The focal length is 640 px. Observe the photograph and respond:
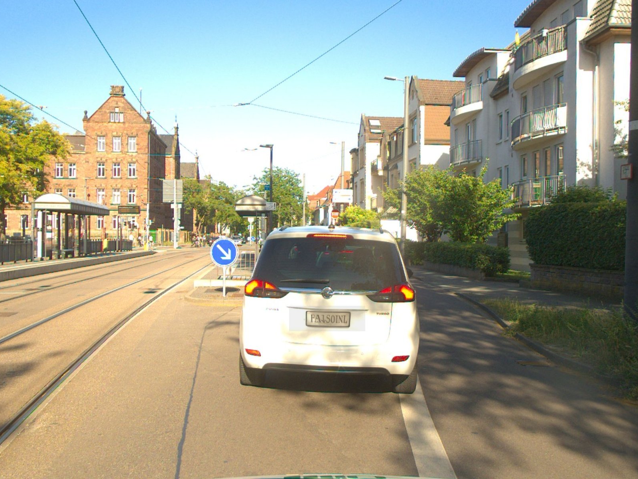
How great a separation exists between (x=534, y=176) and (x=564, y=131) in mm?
3468

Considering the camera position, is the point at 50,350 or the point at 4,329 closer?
the point at 50,350

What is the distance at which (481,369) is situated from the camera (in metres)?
7.95

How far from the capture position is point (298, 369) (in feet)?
19.1

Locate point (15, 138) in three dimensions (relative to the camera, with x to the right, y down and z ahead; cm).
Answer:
(-2515, -794, 5265)

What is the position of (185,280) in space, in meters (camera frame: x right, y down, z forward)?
(-4.69, 1.36, 22.55)

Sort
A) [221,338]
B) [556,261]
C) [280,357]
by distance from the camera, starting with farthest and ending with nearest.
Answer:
[556,261] → [221,338] → [280,357]

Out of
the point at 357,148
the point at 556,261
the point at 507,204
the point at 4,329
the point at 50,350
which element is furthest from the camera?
the point at 357,148

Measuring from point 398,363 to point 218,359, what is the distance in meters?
2.94

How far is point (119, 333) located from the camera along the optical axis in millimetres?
10310

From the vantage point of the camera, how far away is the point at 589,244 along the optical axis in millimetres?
16137

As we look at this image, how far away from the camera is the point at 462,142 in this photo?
39.2 metres

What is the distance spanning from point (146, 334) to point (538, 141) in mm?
22910

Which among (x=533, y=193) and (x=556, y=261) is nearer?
(x=556, y=261)

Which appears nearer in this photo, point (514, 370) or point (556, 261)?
point (514, 370)

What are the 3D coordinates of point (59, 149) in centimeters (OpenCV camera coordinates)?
(-2309, -763, 5664)

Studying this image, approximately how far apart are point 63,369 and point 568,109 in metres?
23.5

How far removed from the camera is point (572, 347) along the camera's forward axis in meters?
9.03

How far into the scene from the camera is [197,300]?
1451 cm

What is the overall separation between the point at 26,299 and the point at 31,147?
44371mm

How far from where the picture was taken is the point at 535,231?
18.9 meters

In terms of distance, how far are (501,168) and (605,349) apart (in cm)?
2716

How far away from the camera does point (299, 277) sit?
19.4ft
